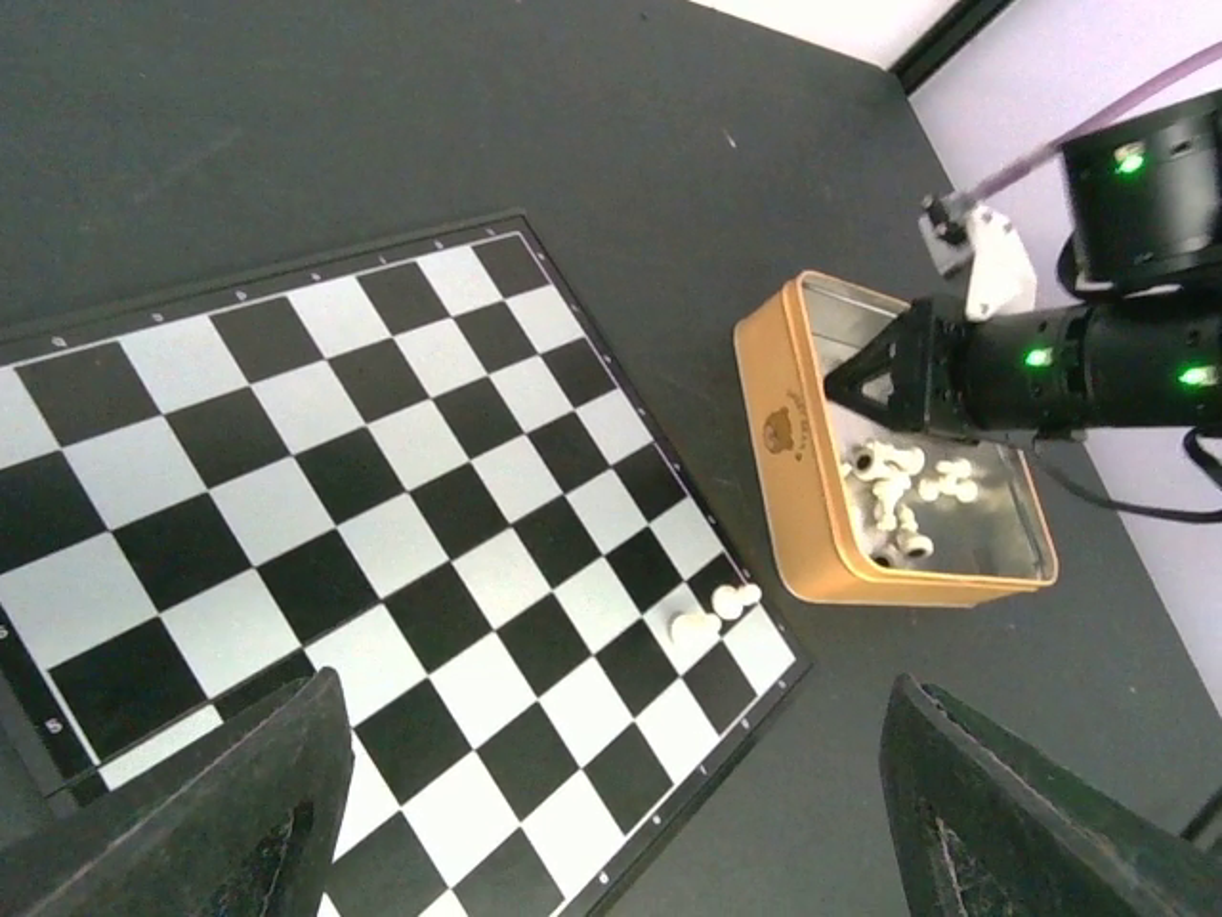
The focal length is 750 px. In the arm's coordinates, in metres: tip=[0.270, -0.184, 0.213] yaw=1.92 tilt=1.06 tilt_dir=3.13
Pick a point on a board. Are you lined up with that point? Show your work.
Board: pixel (379, 463)
Spot straight below the gripper: (312, 809)
Error right in the image ≈ 0.001 m
Error up in the image ≈ 0.125 m
Image right, in the arm's axes = (cos(yaw), sin(yaw)) = (cos(1.92), sin(1.92)) = (-0.342, 0.940)
Image up, in the arm's axes = (-sin(yaw), cos(yaw)) = (-0.940, -0.342)
Move = error right · image right + error up · image up = 0.001 · (-0.342, 0.940) + 0.125 · (-0.940, -0.342) = (-0.118, -0.042) m
Goal = tip + move = (0.270, -0.184) + (-0.118, -0.042) = (0.152, -0.226) m
Distance to move = √((-0.118)² + (-0.042)²) = 0.125 m
Lined up (within 0.02 m)? 0.125 ≥ 0.02, so no
